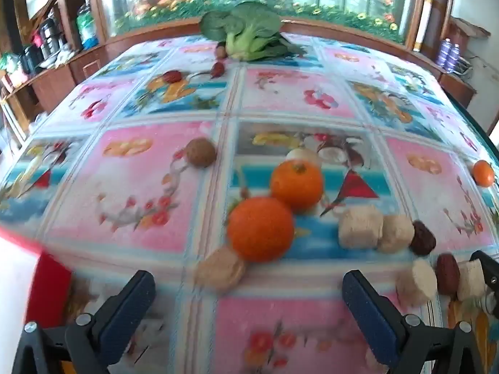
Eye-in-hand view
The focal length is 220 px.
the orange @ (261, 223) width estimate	32 mm
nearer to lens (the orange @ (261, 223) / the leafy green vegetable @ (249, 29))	the orange
